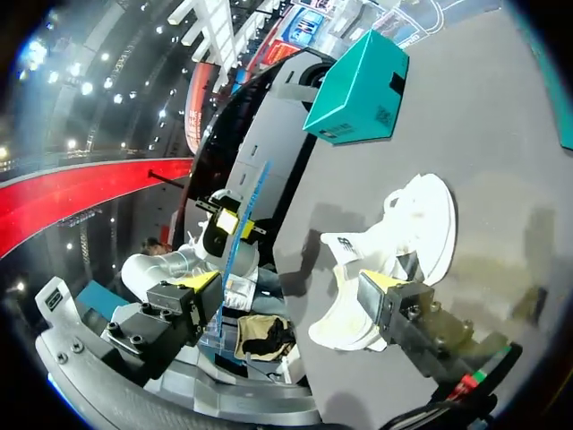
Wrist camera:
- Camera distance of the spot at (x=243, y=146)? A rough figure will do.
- The spot at (x=243, y=146) sits about 247 centimetres away.
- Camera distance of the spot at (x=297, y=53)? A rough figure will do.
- The spot at (x=297, y=53) sits about 226 centimetres away.
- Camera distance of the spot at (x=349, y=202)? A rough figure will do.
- The spot at (x=349, y=202) sits about 49 centimetres away.
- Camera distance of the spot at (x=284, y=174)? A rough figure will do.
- The spot at (x=284, y=174) sits about 267 centimetres away.
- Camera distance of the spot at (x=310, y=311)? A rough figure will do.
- The spot at (x=310, y=311) sits about 47 centimetres away.
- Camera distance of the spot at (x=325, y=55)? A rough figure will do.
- The spot at (x=325, y=55) sits about 237 centimetres away.
